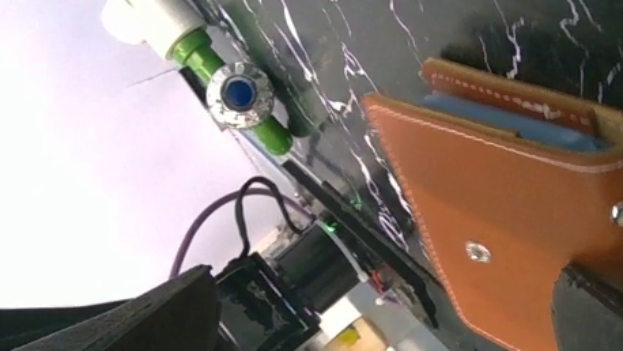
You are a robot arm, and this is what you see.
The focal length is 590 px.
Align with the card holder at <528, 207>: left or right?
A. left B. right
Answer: B.
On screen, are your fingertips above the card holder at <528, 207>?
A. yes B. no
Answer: B.
